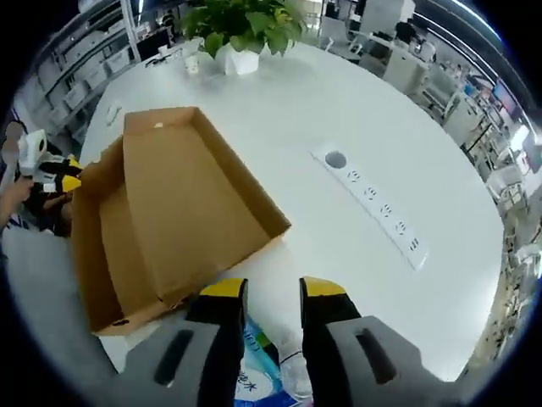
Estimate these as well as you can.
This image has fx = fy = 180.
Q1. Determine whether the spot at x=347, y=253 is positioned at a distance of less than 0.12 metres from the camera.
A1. Nope.

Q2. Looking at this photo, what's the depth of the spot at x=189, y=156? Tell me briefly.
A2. The estimated depth of the spot at x=189, y=156 from the camera is 26.4 centimetres.

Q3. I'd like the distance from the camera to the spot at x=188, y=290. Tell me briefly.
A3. Along the camera's viewing axis, the spot at x=188, y=290 is 14.4 centimetres out.

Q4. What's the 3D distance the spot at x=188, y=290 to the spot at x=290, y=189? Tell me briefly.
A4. The 3D distance between the spot at x=188, y=290 and the spot at x=290, y=189 comes to 20.4 centimetres.

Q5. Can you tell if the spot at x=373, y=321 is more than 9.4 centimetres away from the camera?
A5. Nope.

